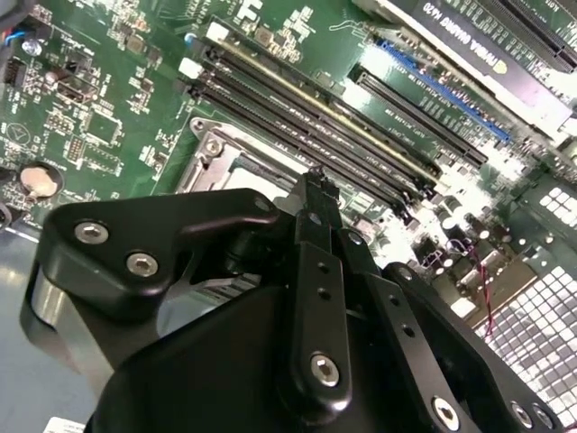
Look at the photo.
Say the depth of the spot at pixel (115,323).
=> 70 mm.
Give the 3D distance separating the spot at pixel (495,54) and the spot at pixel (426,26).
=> 26 mm.
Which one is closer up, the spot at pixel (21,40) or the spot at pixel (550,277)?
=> The spot at pixel (21,40).
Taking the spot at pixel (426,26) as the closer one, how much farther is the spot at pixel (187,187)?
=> 96 mm.
